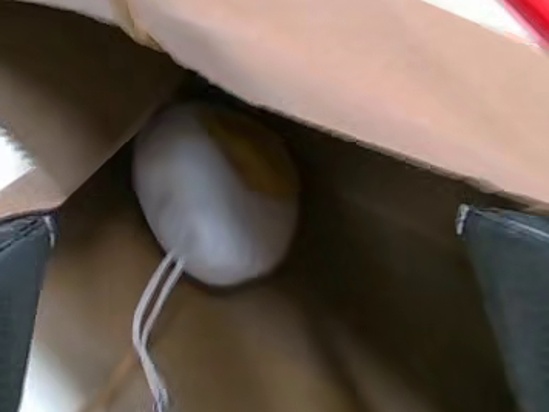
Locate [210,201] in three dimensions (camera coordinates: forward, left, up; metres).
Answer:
(0.178, 0.019, 0.001)

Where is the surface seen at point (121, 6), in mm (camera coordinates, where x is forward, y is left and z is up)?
(102, 27, 35)

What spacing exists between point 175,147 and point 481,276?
10.4 cm

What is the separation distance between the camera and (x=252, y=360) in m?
0.19

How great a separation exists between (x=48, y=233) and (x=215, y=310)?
0.10 metres

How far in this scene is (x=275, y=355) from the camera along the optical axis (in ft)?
0.63

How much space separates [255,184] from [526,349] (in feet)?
0.35

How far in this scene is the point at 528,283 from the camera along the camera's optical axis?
0.09 meters

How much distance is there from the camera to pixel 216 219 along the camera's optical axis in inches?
7.00

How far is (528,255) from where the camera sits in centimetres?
8.8

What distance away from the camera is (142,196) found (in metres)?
0.19

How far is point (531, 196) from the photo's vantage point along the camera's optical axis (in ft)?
0.33

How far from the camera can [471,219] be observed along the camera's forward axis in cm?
10.2

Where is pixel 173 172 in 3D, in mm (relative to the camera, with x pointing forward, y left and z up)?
(179, 30, 10)

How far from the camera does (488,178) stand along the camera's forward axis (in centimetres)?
10.2
